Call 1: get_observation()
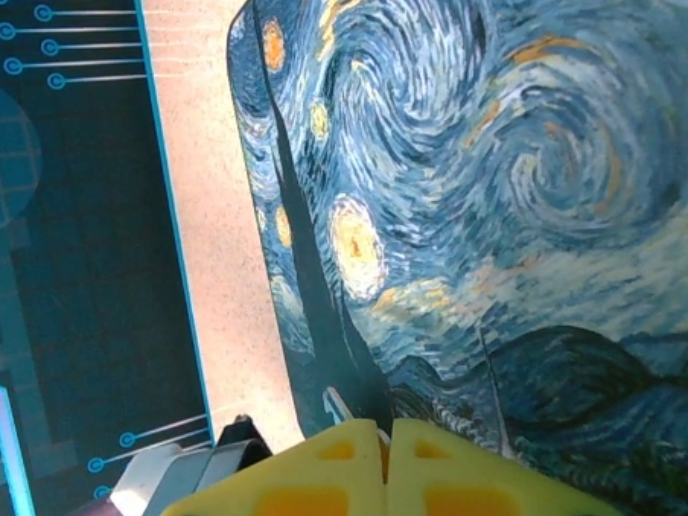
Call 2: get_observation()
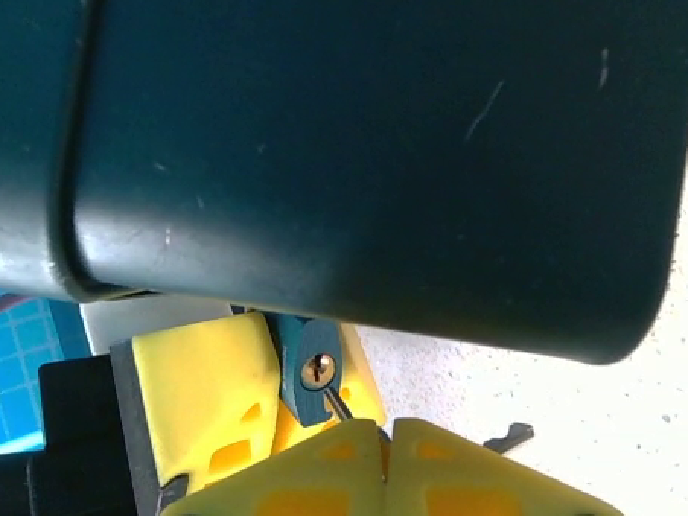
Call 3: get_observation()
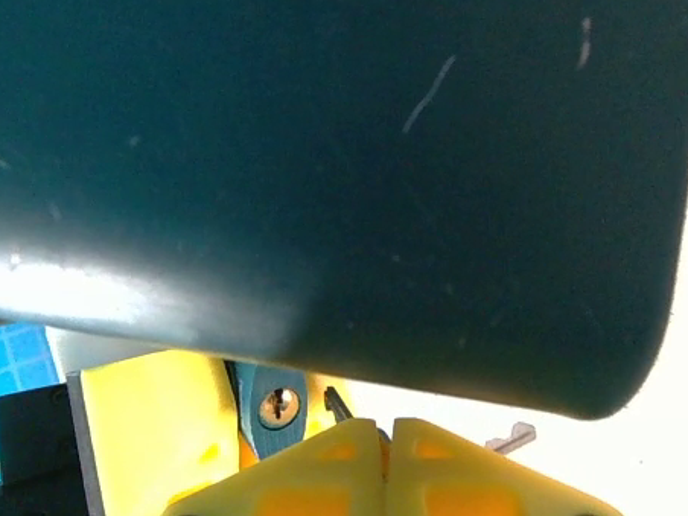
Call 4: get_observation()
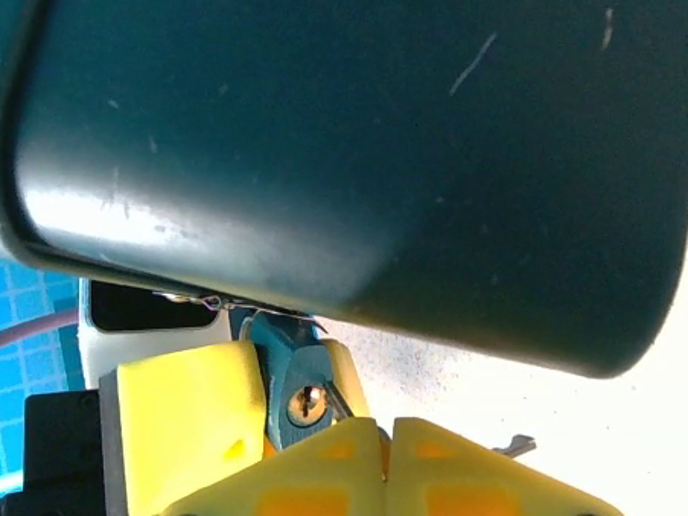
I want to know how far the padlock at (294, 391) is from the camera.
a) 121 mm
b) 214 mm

a) 121 mm

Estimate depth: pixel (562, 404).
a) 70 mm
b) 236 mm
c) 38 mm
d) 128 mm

b) 236 mm

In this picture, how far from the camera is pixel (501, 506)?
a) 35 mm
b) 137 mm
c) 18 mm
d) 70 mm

d) 70 mm

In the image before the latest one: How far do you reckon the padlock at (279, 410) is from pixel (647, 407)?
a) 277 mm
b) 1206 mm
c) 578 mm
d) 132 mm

d) 132 mm

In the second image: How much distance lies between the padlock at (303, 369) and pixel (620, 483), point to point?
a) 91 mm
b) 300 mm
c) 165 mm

c) 165 mm

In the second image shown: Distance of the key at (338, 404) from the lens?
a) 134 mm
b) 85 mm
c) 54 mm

a) 134 mm

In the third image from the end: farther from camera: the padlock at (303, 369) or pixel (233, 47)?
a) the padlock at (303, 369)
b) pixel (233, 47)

a) the padlock at (303, 369)

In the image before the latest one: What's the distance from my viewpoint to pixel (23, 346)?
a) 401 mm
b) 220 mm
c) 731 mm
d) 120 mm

c) 731 mm

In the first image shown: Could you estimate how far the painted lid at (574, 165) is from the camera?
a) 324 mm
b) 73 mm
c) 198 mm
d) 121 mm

b) 73 mm

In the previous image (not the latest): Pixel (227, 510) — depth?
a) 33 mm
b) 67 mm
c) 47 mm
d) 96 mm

b) 67 mm

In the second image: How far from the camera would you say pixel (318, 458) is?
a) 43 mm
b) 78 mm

b) 78 mm

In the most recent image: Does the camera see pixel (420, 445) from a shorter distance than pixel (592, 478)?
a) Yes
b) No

a) Yes

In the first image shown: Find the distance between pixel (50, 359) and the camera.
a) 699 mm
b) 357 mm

a) 699 mm

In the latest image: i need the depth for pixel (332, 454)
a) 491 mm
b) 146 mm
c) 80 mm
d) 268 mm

c) 80 mm

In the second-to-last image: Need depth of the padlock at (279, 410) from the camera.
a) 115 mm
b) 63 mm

a) 115 mm

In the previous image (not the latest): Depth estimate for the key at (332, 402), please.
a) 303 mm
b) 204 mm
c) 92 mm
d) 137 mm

d) 137 mm

